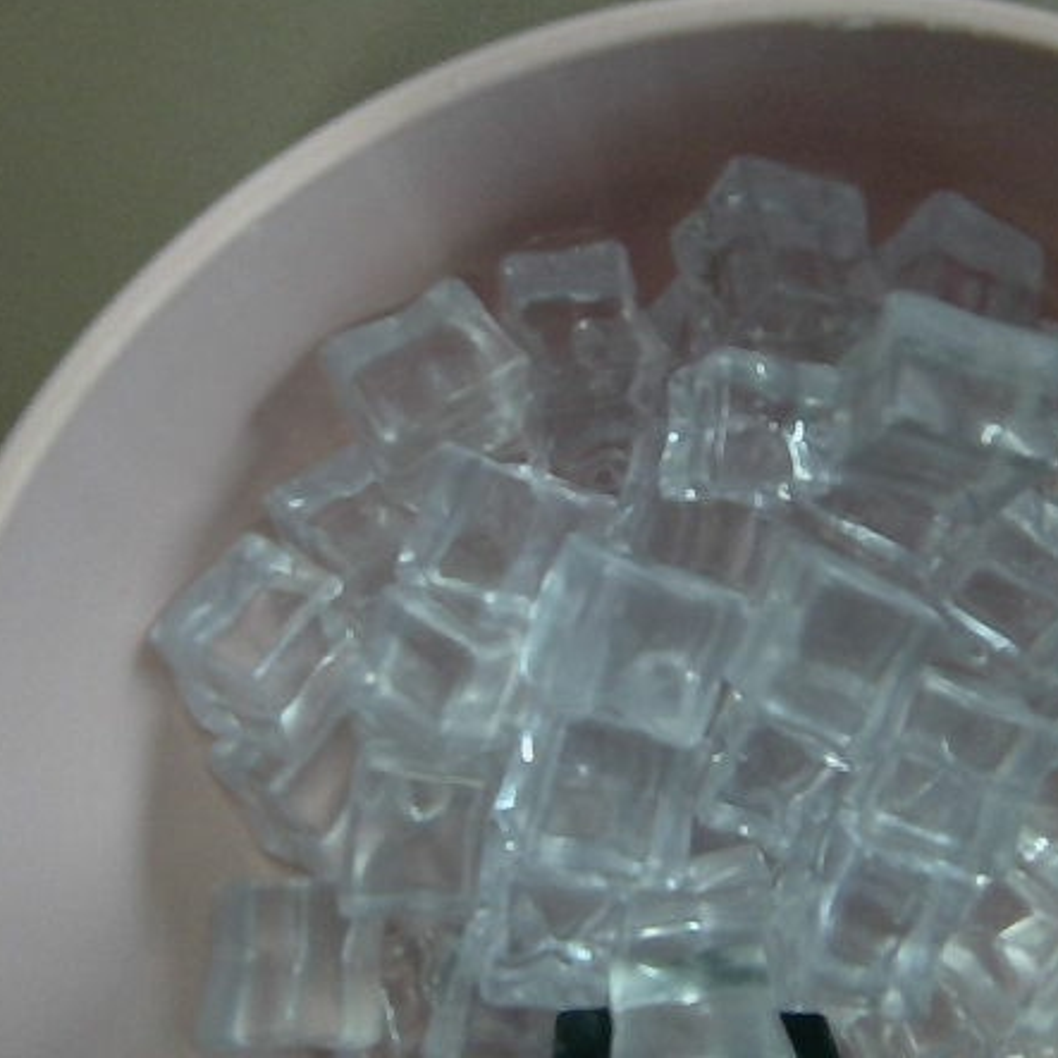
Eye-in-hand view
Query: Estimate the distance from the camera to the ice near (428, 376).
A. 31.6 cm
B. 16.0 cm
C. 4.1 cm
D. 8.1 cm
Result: B
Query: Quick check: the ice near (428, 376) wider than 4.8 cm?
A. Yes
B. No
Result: B
